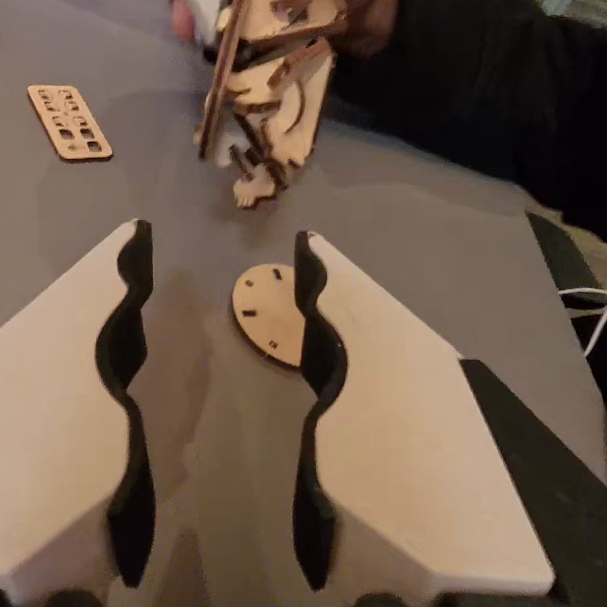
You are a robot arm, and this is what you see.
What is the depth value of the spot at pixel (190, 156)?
Close to 293 mm.
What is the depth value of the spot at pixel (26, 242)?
Close to 214 mm.
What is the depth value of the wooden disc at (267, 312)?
Close to 243 mm.
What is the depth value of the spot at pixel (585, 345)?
Close to 343 mm.
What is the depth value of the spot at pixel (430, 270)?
Close to 316 mm.
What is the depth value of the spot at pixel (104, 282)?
Close to 107 mm.
